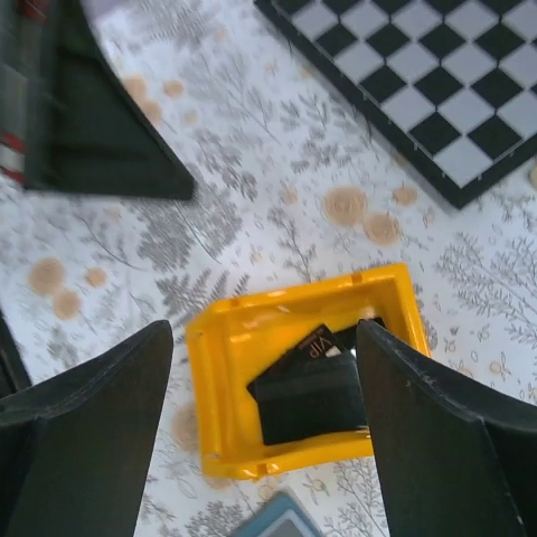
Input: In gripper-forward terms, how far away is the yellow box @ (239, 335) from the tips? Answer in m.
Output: Around 0.126 meters forward.
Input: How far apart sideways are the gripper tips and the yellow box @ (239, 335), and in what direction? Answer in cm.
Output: It's 2.2 centimeters to the left.
